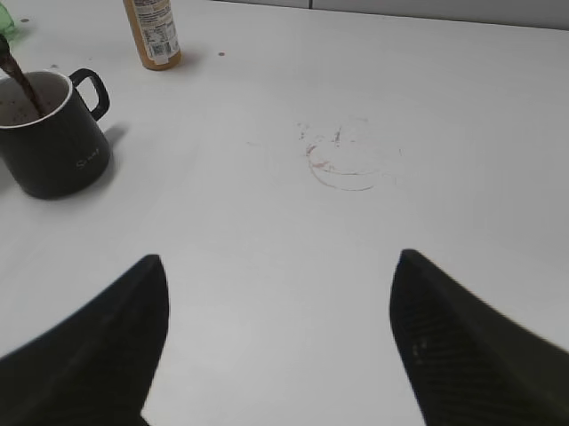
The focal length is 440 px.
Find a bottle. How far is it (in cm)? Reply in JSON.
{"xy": [151, 18], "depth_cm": 49.4}
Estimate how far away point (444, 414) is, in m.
0.091
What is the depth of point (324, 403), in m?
0.297
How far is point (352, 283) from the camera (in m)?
0.353
